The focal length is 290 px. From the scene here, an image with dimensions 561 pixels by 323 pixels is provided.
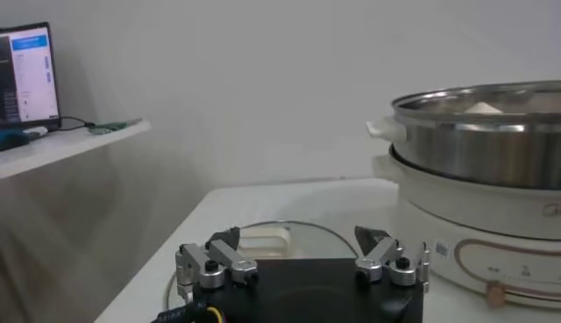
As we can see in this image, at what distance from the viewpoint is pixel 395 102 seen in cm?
44.1

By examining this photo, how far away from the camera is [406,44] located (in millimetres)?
637

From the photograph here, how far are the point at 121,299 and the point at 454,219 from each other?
1.509 ft

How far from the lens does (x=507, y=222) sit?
292 mm

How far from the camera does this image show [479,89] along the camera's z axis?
1.601ft

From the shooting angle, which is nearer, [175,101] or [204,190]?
[175,101]

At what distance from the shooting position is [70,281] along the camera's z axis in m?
0.993

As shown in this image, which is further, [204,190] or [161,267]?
[204,190]

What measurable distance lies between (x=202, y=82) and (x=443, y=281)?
0.652 meters

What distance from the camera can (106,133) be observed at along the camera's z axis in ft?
1.735

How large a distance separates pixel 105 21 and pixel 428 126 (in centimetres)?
79.2

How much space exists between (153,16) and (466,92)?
705 millimetres

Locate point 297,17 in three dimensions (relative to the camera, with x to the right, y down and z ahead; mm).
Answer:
(32, -332, 652)

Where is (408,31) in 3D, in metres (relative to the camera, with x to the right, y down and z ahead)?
(0.276, -0.292, 0.628)

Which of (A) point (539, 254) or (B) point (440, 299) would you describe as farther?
(B) point (440, 299)

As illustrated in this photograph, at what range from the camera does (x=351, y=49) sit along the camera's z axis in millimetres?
656

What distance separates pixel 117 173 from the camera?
2.751ft

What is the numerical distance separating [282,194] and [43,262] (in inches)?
35.90

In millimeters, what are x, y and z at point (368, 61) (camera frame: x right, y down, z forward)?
(196, -236, 658)

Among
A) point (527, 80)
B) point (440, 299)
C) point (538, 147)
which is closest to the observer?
point (538, 147)

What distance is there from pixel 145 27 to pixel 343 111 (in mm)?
532

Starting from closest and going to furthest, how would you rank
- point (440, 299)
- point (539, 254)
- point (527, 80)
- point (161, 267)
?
1. point (539, 254)
2. point (440, 299)
3. point (161, 267)
4. point (527, 80)

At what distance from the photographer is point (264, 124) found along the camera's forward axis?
737mm
